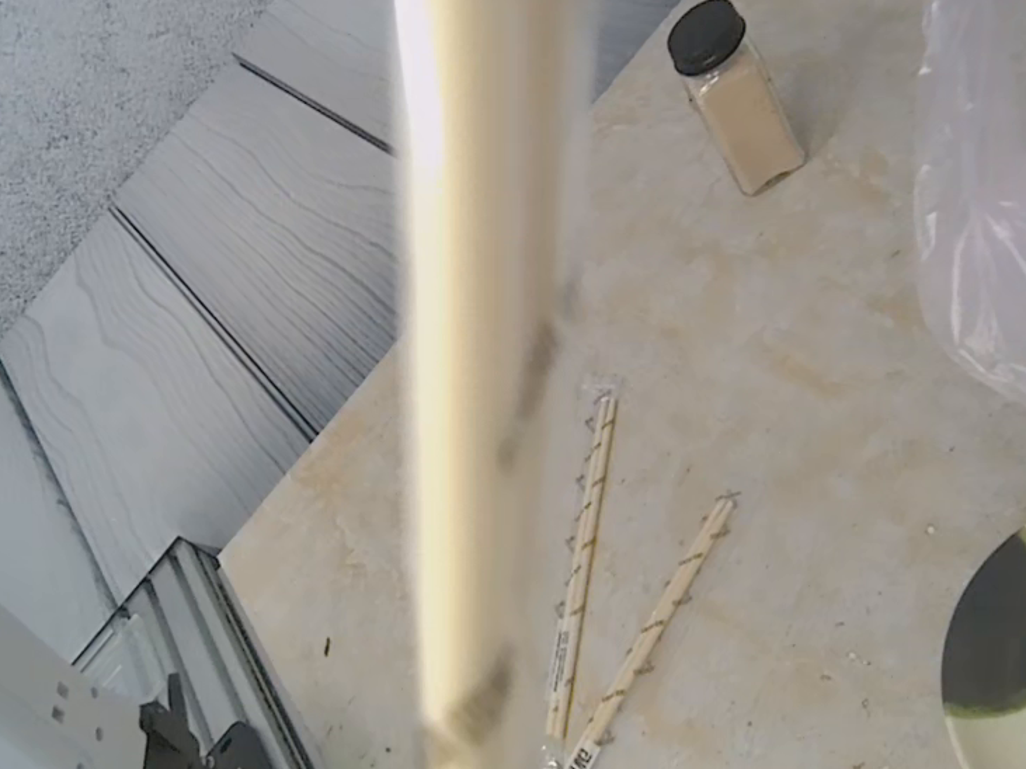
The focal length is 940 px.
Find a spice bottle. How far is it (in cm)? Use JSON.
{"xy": [720, 66], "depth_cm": 52.3}
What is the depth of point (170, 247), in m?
0.662
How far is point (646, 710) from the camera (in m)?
0.451
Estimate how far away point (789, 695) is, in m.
0.415
